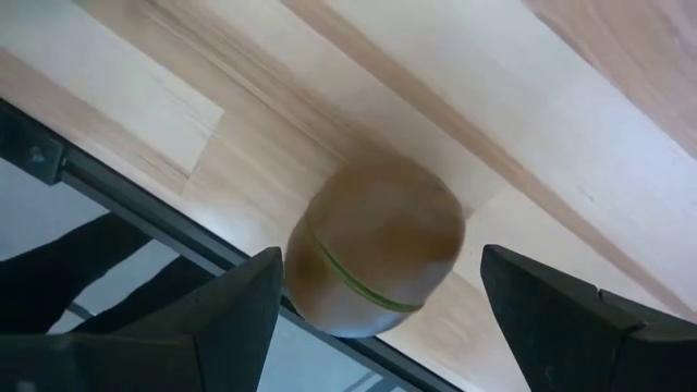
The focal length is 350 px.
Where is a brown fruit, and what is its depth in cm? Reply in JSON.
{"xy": [378, 234], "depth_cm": 10.4}
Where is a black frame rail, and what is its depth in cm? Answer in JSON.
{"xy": [35, 148], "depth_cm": 14.6}
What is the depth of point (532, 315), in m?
0.081
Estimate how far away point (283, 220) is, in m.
0.152
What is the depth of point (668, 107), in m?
0.113
